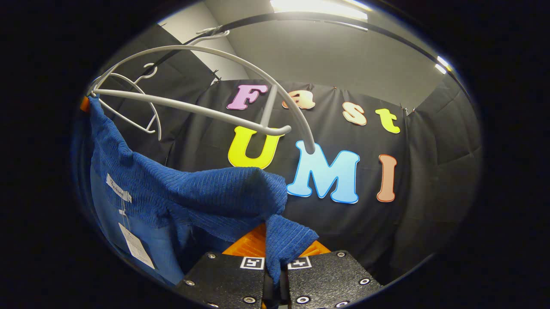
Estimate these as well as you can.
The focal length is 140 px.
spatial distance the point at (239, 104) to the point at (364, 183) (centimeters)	96.4
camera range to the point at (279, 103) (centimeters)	88.7
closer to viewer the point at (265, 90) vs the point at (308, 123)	point at (308, 123)
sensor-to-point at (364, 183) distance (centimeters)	53.1
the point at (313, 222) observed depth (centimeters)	48.4
